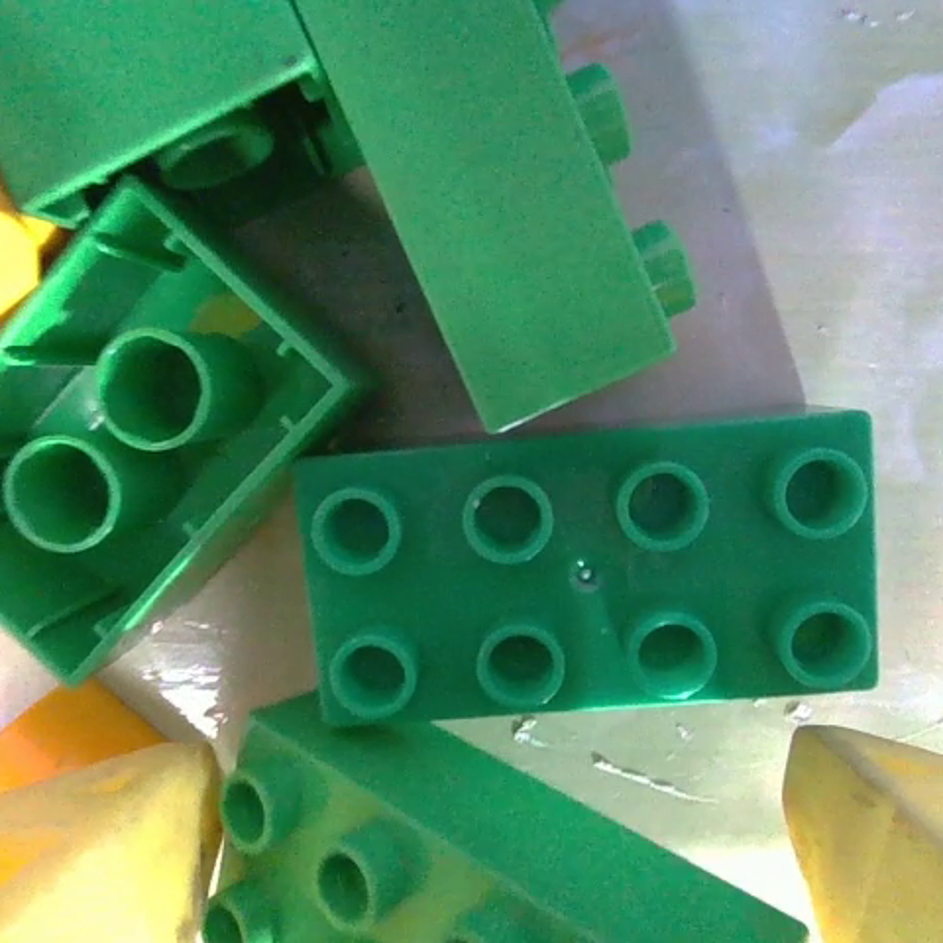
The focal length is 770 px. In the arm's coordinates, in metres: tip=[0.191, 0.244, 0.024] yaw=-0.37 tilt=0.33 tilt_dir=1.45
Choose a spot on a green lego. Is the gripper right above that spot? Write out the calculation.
Green lego: at (615, 568)
Spot straight below the gripper: (503, 772)
Gap right in the picture ≈ 0.013 m
Gap up in the picture ≈ 0.027 m
Picture right, in the arm's axes = (cos(yaw), sin(yaw)) = (cos(-0.37), sin(-0.37)) = (0.932, -0.362)
Picture up, in the arm's axes = (-sin(yaw), cos(yaw)) = (0.362, 0.932)
Move = gap right × picture right + gap up × picture up = 0.013 × (0.932, -0.362) + 0.027 × (0.362, 0.932) = (0.022, 0.020) m
Goal = tip + move = (0.191, 0.244) + (0.022, 0.020) = (0.213, 0.264) m
Length of the move = √(0.022² + 0.020²) = 0.030 m
Lined up (within 0.02 m)? 0.030 ≥ 0.02, so no
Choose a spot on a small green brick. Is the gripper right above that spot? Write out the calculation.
Small green brick: at (140, 462)
Spot straight below the gripper: (503, 772)
Gap right in the picture ≈ -0.040 m
Gap up in the picture ≈ 0.038 m
Picture right, in the arm's axes = (cos(yaw), sin(yaw)) = (cos(-0.37), sin(-0.37)) = (0.932, -0.362)
Picture up, in the arm's axes = (-sin(yaw), cos(yaw)) = (0.362, 0.932)
Move = gap right × picture right + gap up × picture up = -0.040 × (0.932, -0.362) + 0.038 × (0.362, 0.932) = (-0.024, 0.050) m
Goal = tip + move = (0.191, 0.244) + (-0.024, 0.050) = (0.167, 0.294) m
Length of the move = √((-0.024)² + 0.050²) = 0.055 m
Lined up (within 0.02 m)? 0.055 ≥ 0.02, so no
